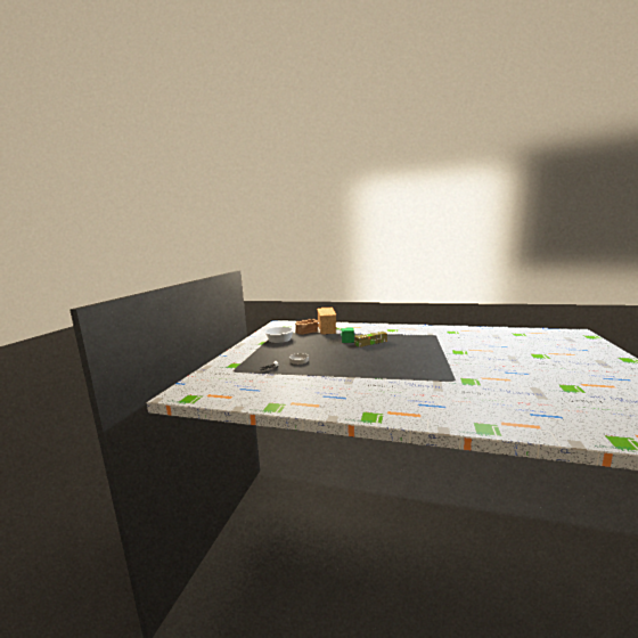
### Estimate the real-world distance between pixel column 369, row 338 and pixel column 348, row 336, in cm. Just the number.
7

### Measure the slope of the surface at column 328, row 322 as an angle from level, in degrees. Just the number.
90

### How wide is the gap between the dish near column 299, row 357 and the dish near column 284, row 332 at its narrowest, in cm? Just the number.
16

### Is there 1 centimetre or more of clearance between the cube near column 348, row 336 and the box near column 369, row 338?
yes

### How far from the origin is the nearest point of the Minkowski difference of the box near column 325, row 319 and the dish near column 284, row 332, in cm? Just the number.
10

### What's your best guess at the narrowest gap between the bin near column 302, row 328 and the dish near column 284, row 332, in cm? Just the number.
3

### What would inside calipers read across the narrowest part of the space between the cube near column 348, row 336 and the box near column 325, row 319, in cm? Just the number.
7

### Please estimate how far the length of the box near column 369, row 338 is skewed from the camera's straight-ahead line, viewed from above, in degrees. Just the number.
65

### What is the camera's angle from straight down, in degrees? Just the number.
76

